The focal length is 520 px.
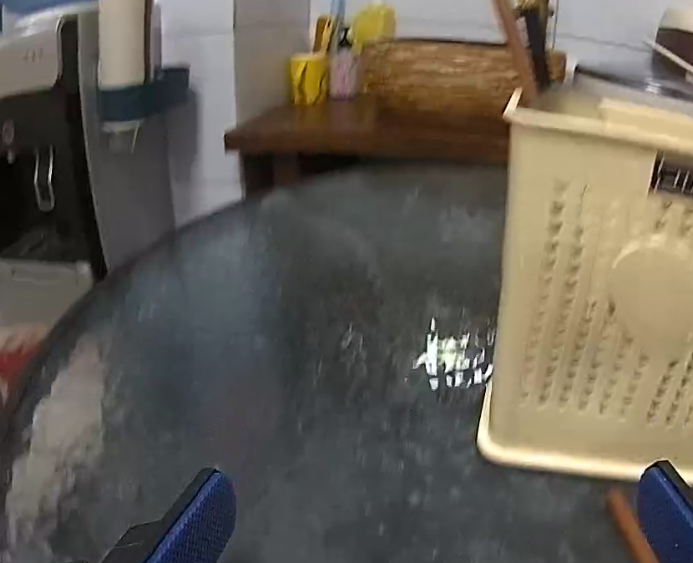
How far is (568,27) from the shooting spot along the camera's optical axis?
40.34 inches

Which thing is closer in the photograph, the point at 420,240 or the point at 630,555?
the point at 630,555

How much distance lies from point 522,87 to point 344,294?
0.678 feet

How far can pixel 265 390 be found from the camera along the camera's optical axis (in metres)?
0.279

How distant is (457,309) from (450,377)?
0.242 feet

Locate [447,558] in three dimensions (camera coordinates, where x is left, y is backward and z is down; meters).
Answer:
(-0.037, -0.180, 0.110)

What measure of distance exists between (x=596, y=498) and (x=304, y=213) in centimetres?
38.4

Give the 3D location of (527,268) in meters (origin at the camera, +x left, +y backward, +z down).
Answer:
(-0.063, -0.171, -0.005)

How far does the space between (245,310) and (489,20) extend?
1037 mm

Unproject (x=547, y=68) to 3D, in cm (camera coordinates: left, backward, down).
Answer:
(-8.1, -19.2, -9.2)

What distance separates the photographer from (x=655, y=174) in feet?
0.452

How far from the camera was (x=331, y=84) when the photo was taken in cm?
110.0

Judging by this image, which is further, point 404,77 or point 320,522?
point 404,77

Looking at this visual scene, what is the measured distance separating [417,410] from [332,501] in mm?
72

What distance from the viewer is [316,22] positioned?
3.747ft

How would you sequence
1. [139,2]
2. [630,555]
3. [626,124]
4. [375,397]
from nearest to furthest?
1. [630,555]
2. [626,124]
3. [375,397]
4. [139,2]

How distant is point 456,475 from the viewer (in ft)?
0.715

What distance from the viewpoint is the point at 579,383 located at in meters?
0.189

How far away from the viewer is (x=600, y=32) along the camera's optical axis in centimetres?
100.6

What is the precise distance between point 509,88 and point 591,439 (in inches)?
27.63

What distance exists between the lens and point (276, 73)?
1048 mm

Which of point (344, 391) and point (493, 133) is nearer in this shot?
point (344, 391)

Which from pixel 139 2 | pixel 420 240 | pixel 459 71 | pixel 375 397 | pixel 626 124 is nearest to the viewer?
pixel 626 124
